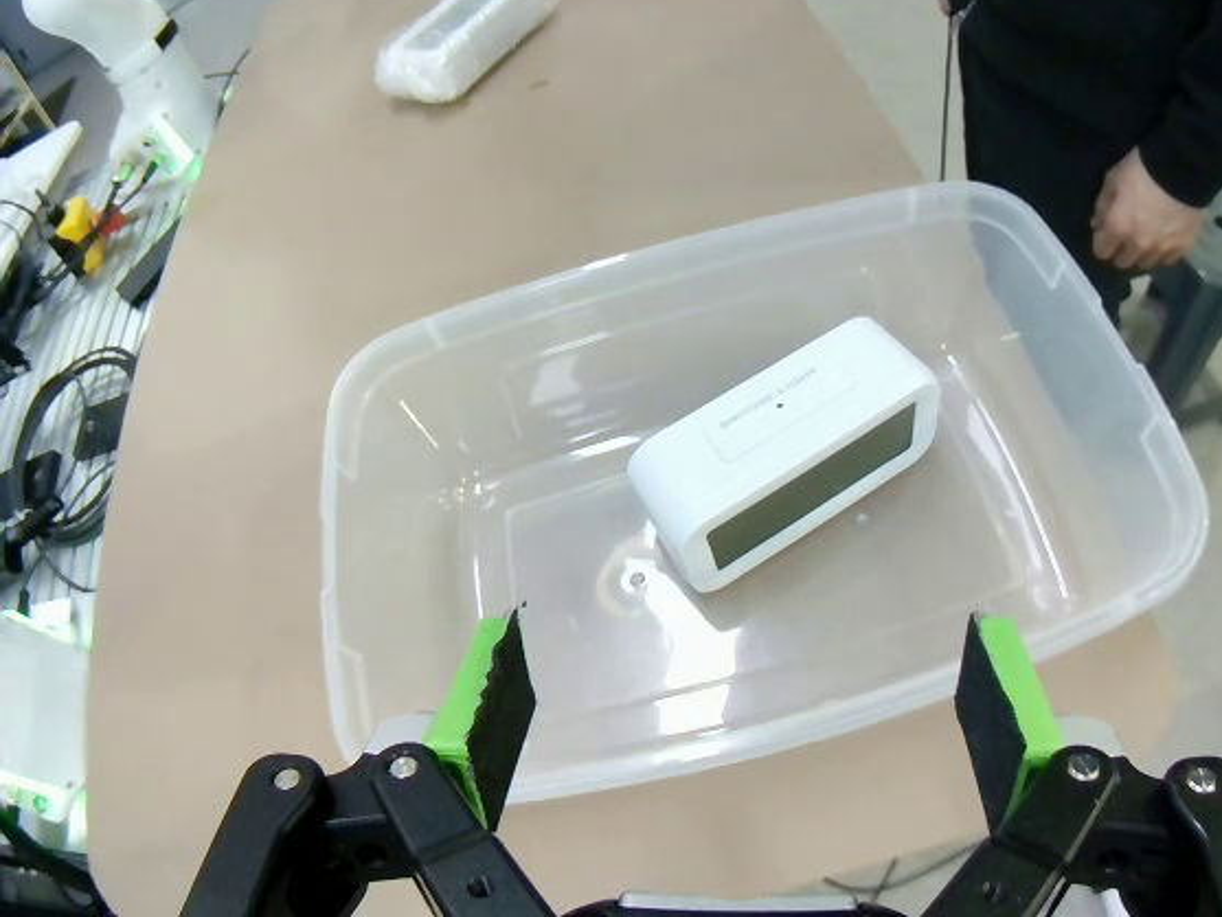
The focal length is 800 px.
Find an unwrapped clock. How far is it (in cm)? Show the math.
Location: (786, 446)
Edge pixels: (657, 530), (926, 368)
Span in pixels = √((926 − 657)² + (530 − 368)²) = 314 px
Physical span ≈ 13.2 cm
Depth = focal length × physical span ÷ span in pixels = 800 × 13.2 ÷ 314 = 33.6 cm
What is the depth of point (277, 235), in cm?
56.0
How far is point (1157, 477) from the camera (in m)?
0.271
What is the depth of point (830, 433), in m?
0.321
